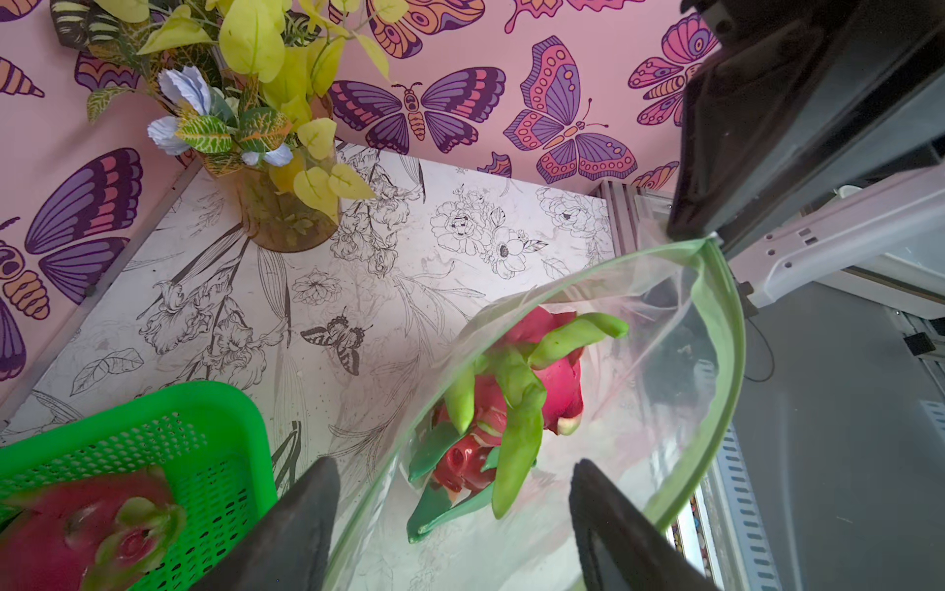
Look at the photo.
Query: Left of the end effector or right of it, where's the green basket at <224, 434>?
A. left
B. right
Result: A.
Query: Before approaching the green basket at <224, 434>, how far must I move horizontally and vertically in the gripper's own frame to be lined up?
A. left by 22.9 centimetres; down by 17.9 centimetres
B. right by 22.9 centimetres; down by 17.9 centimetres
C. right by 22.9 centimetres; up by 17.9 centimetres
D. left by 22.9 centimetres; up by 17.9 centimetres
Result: A.
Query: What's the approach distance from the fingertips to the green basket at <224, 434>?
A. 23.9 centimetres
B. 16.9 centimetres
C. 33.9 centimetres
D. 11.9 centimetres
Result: B.
